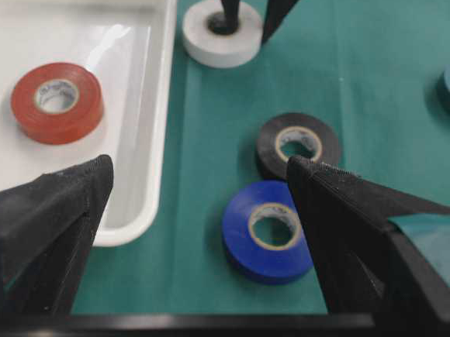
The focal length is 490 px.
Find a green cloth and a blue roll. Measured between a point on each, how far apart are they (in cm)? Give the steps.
Green cloth: pixel (358, 57), depth ≈ 47.1 cm
Blue roll: pixel (266, 263), depth ≈ 33.9 cm
Offset across the image ≈ 19.7 cm
Depth offset = 47.1 - 33.9 = 13.2 cm
Total distance = sqrt(offset across the image^2 + depth offset^2) = sqrt(19.7^2 + 13.2^2) = 23.7 cm
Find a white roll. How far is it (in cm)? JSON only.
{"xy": [216, 50], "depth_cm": 45.3}
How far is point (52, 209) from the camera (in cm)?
11.4
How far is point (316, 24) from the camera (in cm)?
49.4
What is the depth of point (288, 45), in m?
0.479
